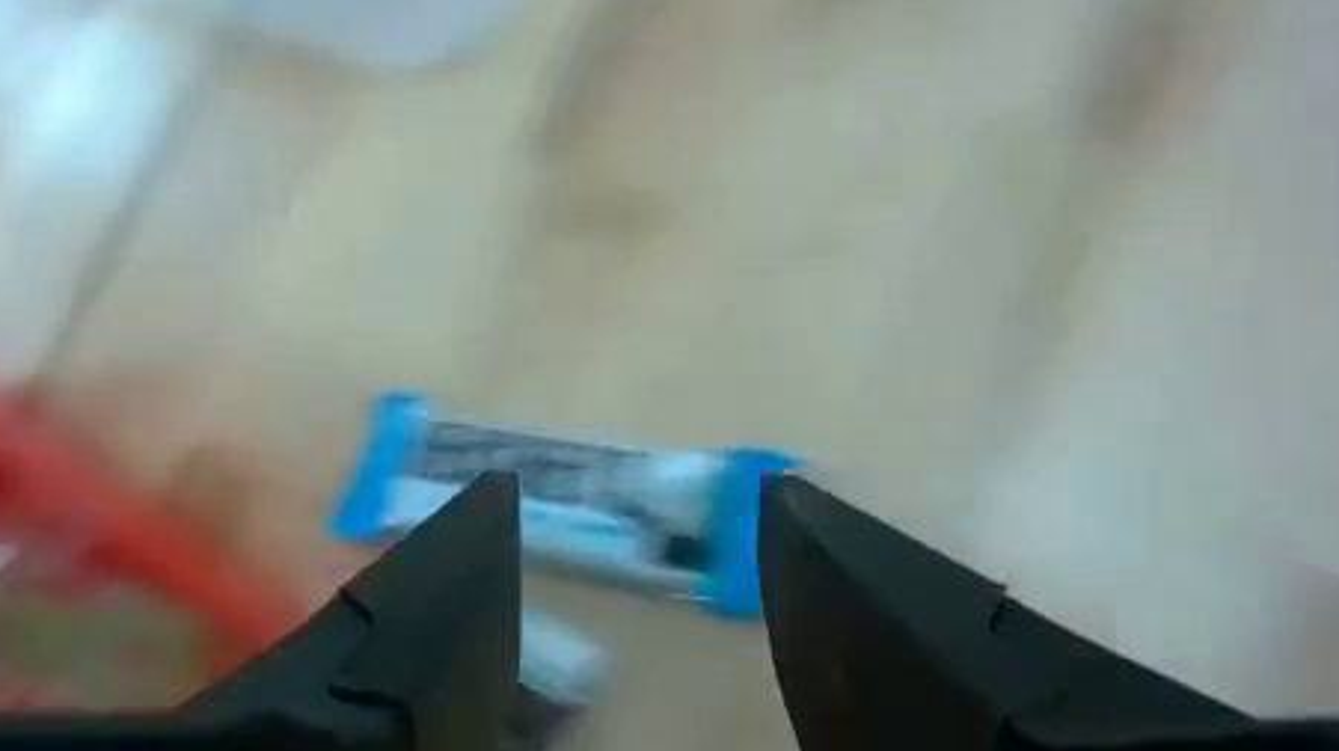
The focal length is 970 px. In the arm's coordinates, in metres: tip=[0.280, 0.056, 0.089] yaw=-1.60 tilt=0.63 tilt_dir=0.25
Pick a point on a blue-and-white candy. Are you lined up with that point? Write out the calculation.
Blue-and-white candy: pixel (562, 482)
Going straight down, the gripper lands at: (695, 548)
Gap right in the picture ≈ -0.027 m
Gap up in the picture ≈ 0.014 m
Picture right, in the arm's axes = (cos(yaw), sin(yaw)) = (cos(-1.60), sin(-1.60)) = (-0.029, -1.000)
Picture up, in the arm's axes = (-sin(yaw), cos(yaw)) = (1.000, -0.029)
Move = gap right × picture right + gap up × picture up = -0.027 × (-0.029, -1.000) + 0.014 × (1.000, -0.029) = (0.015, 0.027) m
New position = tip + move = (0.280, 0.056) + (0.015, 0.027) = (0.295, 0.083) m
Distance to move = √(0.015² + 0.027²) = 0.031 m
Lined up (within 0.02 m)? 0.031 ≥ 0.02, so no
